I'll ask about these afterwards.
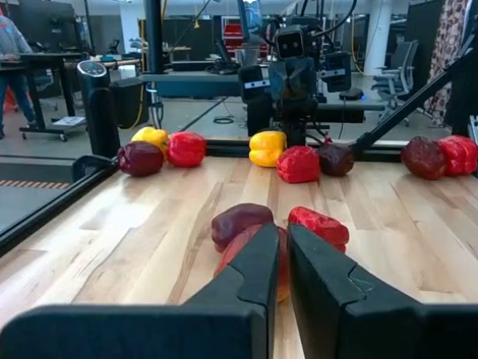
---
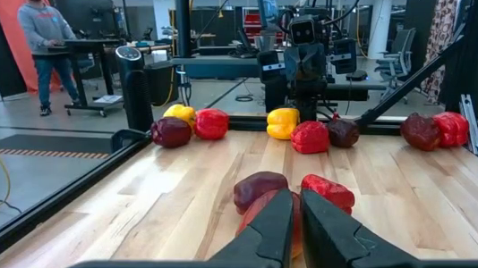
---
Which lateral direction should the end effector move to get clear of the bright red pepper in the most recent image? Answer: Left.
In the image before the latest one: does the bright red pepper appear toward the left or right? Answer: Right.
